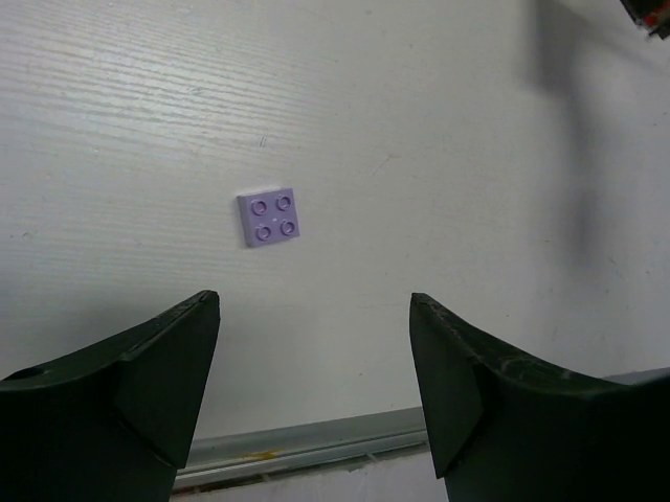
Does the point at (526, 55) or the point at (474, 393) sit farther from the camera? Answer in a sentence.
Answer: The point at (526, 55) is more distant.
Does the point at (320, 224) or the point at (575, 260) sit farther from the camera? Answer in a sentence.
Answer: The point at (575, 260) is more distant.
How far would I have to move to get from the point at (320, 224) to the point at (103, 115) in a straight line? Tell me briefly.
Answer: Looks like 148 mm.
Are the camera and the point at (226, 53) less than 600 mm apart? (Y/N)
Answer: Y.
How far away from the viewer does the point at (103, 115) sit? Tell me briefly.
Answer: Close to 225 mm.
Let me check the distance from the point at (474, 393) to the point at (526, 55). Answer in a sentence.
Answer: I get 371 mm.
